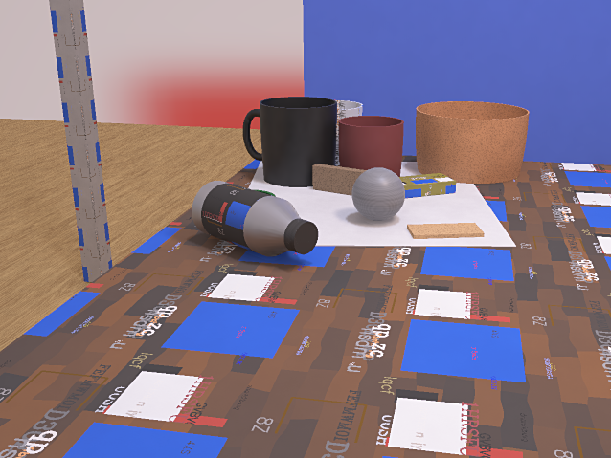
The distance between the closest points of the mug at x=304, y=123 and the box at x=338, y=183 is 0.7 centimeters.
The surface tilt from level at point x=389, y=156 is 88 deg.
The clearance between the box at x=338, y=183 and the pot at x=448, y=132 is 11.7 centimeters.
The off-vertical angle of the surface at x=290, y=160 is 2 deg.
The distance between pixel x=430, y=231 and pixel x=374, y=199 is 6.6 centimeters.
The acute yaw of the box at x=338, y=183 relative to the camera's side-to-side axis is 31 deg.
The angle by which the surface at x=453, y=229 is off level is 1 deg.
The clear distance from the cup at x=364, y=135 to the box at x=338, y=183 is 2.0 centimeters.
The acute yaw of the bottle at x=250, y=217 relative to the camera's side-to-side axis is 46 deg.
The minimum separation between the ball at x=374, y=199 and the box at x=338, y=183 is 5.4 centimeters.
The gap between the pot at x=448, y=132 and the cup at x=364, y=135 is 3.6 centimeters.
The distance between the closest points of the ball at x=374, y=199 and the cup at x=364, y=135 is 8.8 centimeters.
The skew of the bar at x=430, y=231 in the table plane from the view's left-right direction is 3 deg.
